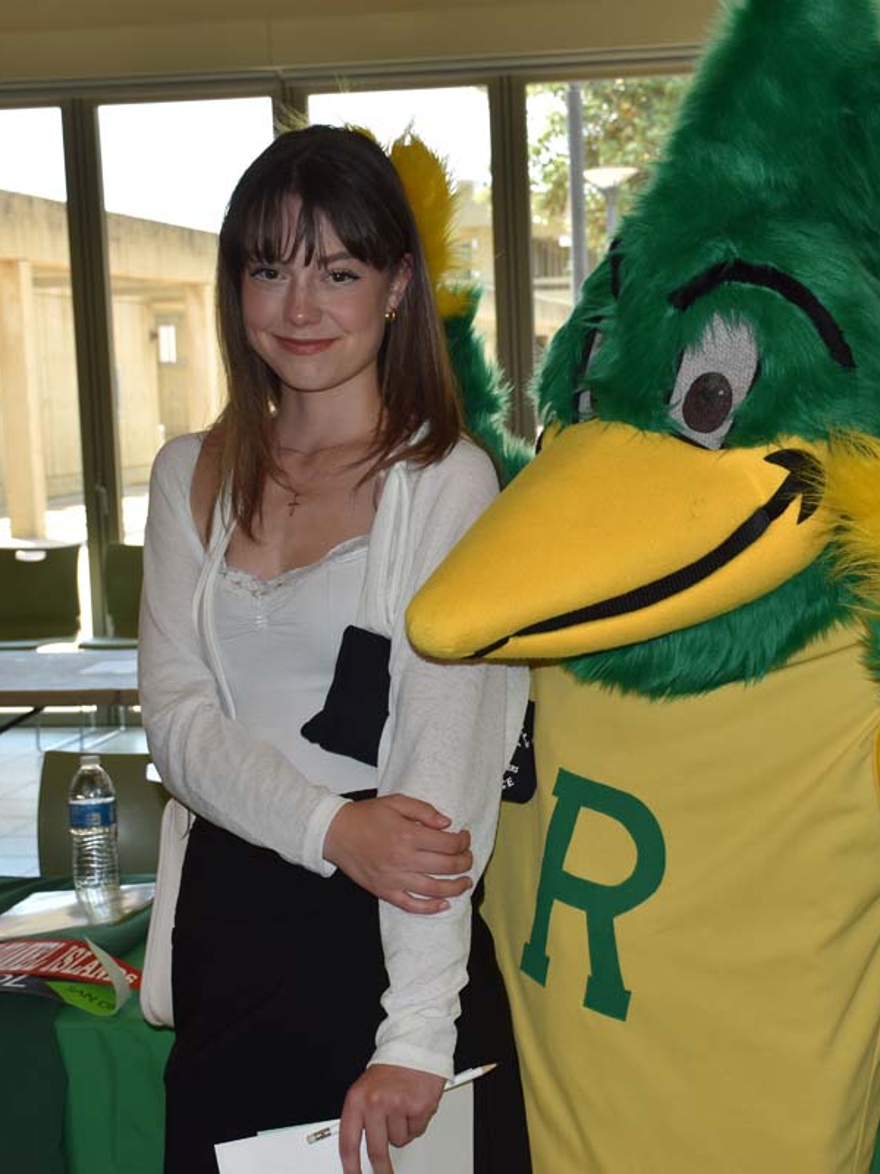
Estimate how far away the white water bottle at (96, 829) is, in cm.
208.2
